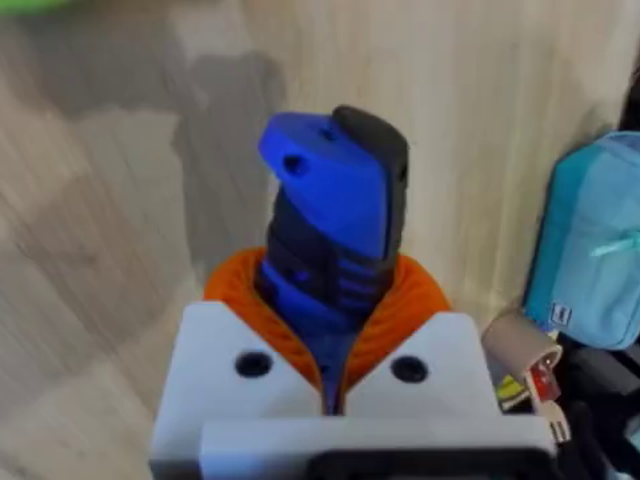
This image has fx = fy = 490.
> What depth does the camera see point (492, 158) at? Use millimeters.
375mm
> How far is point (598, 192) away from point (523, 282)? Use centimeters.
13.6cm
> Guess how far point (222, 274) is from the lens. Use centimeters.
17.7cm
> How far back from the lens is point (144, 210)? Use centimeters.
25.6cm
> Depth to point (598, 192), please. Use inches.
15.9in
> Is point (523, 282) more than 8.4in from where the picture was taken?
yes
